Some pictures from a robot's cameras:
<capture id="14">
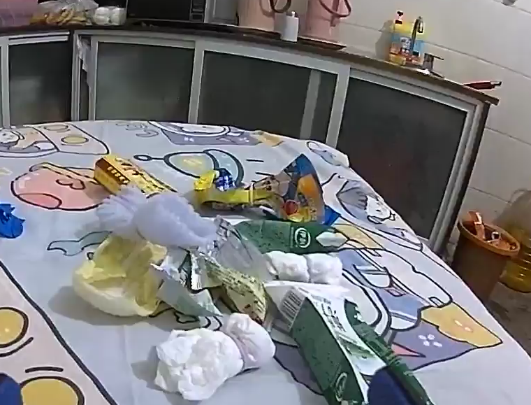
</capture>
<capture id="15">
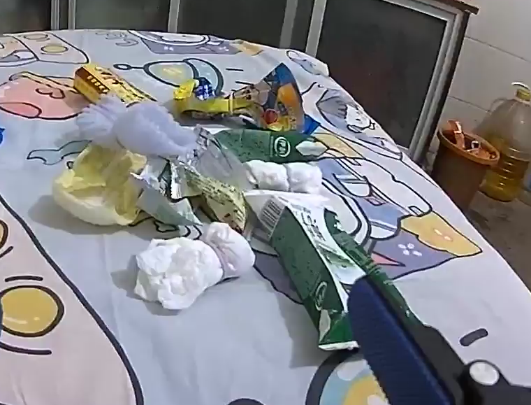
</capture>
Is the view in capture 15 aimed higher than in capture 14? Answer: no
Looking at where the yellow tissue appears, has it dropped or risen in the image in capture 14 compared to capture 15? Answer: dropped
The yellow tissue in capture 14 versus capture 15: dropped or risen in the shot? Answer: dropped
